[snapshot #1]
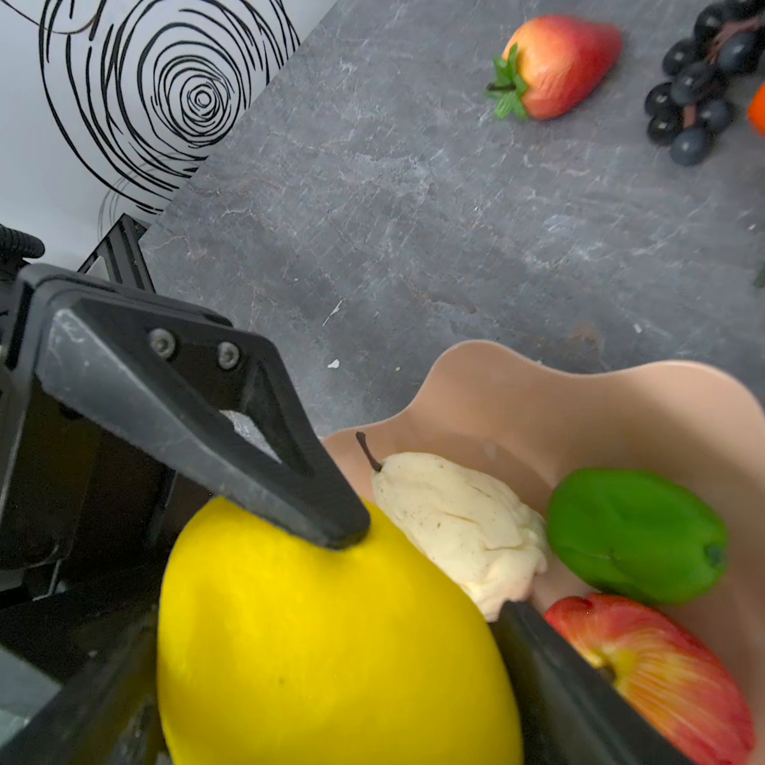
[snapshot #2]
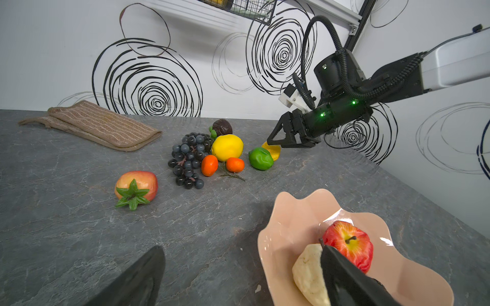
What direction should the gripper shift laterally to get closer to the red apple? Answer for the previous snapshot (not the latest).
right
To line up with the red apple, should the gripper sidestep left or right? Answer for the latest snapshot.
right
